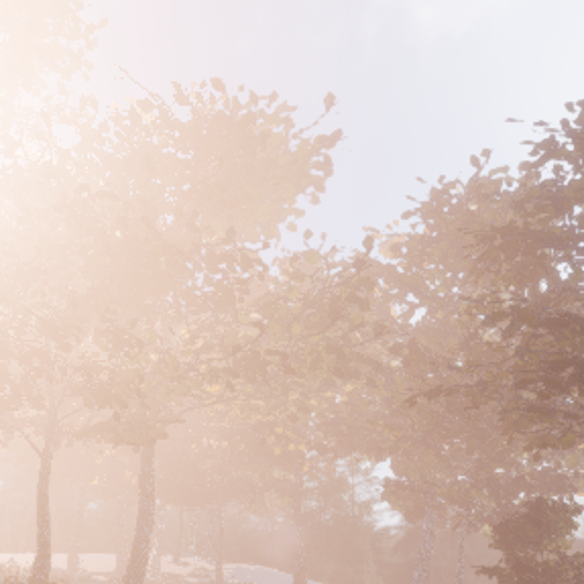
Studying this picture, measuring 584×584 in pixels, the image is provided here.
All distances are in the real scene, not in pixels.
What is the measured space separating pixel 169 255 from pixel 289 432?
82.8ft

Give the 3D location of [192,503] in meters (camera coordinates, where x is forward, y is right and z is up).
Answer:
(64.25, -10.26, -21.85)

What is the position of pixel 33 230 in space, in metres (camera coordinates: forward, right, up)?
(32.68, -13.19, 3.10)

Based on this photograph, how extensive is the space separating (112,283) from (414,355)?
2167 cm

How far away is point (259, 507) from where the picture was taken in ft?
209

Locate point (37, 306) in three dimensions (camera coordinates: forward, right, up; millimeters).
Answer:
(30883, -12499, -626)

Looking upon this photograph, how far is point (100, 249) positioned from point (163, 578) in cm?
4219

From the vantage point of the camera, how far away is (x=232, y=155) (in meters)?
45.6

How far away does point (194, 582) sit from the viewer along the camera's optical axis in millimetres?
61675

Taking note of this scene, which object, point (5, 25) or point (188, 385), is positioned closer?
point (188, 385)

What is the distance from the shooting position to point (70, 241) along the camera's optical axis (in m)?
33.9

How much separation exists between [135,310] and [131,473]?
89.9ft

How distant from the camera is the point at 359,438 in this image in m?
57.6

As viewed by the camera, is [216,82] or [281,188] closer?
[216,82]

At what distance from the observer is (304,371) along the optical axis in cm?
4469

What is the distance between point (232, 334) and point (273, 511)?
99.3 ft

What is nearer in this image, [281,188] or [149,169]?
[149,169]

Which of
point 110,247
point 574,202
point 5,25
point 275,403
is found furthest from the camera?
point 275,403

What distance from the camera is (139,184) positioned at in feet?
137

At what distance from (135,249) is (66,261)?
3.89m

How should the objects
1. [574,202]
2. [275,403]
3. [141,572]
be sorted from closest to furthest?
[574,202] < [141,572] < [275,403]

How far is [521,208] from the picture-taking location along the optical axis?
3592 cm

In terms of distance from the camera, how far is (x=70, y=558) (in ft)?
187
